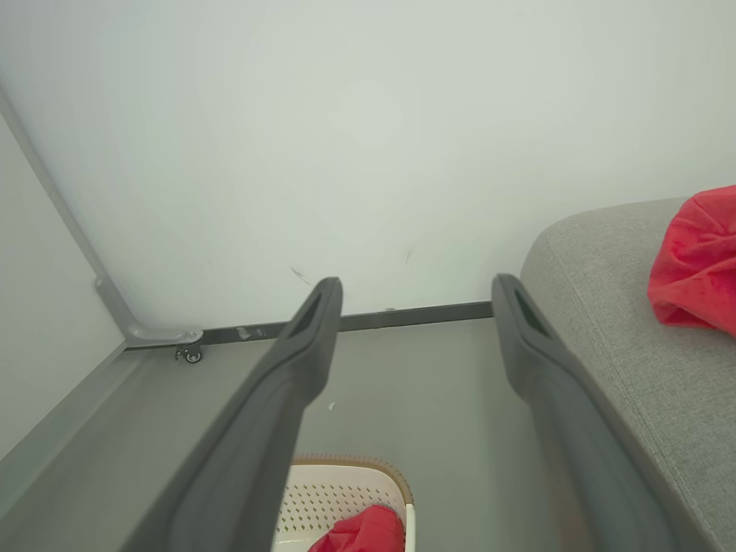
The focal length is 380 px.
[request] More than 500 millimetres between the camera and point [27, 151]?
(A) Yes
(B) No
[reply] A
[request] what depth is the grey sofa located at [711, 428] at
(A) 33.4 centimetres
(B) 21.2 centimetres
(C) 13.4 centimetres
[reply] B
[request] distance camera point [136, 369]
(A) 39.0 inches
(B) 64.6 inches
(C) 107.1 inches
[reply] A
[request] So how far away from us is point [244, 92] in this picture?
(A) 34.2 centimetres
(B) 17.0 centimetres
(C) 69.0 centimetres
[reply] C
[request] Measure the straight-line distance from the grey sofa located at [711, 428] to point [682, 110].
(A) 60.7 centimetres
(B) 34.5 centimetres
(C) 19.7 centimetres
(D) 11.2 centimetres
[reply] A
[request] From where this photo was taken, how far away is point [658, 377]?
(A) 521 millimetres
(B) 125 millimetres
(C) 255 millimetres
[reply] C
